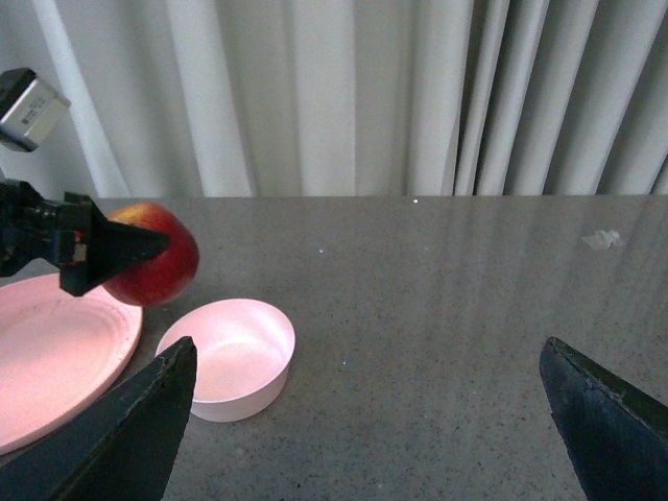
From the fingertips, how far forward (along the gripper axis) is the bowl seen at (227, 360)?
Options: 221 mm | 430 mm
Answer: 221 mm
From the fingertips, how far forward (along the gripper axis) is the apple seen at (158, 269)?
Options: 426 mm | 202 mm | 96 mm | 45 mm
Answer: 202 mm
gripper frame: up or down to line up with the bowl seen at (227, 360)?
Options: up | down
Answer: down
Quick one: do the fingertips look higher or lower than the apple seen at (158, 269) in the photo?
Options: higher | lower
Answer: lower
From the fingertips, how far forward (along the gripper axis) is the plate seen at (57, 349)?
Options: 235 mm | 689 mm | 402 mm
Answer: 235 mm
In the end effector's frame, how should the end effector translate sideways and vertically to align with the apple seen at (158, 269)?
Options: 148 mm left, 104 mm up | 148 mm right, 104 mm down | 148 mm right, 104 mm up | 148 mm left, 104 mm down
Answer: 148 mm left, 104 mm down
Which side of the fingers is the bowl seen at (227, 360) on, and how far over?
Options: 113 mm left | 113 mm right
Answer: 113 mm left
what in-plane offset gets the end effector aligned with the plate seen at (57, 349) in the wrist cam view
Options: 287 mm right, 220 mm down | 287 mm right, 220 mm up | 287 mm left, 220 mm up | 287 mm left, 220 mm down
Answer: 287 mm left, 220 mm down
